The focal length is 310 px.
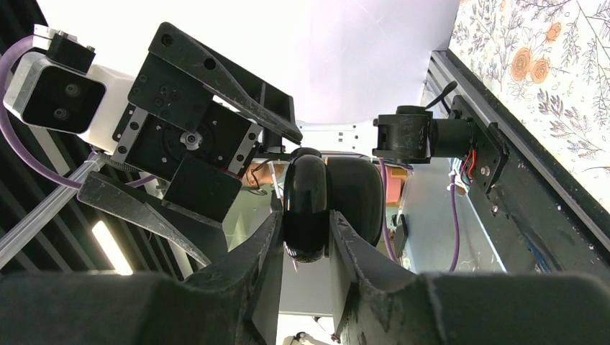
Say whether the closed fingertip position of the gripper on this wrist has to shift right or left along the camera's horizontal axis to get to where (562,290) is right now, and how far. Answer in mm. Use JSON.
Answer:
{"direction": "right", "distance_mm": 28}

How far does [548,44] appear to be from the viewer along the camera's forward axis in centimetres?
33.2

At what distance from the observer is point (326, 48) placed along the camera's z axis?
729 millimetres

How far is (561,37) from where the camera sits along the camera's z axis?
0.314 m

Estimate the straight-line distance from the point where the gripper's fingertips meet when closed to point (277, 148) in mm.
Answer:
447

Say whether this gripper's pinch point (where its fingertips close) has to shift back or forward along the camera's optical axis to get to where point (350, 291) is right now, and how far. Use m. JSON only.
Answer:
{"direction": "back", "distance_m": 0.077}

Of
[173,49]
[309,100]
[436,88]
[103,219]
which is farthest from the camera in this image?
[103,219]

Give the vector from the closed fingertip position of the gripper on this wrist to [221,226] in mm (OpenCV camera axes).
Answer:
(-66, 20, 91)

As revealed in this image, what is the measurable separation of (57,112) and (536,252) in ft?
1.491

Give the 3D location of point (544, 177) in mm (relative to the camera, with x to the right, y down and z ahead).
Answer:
(256, 2, 333)

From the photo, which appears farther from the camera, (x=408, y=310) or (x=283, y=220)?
(x=283, y=220)

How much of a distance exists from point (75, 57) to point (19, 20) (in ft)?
7.535

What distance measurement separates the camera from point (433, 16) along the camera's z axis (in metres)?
0.670

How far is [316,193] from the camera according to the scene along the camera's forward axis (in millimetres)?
140

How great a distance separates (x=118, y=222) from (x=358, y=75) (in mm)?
2746

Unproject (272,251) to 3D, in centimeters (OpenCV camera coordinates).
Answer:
(-1.1, 2.4, 9.8)

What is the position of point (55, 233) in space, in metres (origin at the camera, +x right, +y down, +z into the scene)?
(-1.733, 0.393, 2.112)

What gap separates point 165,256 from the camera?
349.2cm

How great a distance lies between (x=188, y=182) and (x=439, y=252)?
55.5cm

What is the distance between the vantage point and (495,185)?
42.4 centimetres

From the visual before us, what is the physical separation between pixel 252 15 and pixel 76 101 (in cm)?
57.5

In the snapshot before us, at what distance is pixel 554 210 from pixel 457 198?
231mm

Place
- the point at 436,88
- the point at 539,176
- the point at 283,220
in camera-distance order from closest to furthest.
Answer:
the point at 283,220 → the point at 539,176 → the point at 436,88

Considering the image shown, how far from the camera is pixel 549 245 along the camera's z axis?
32.2 cm

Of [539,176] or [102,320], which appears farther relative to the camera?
[539,176]

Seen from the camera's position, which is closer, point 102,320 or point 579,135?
point 102,320

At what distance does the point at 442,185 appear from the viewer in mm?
623
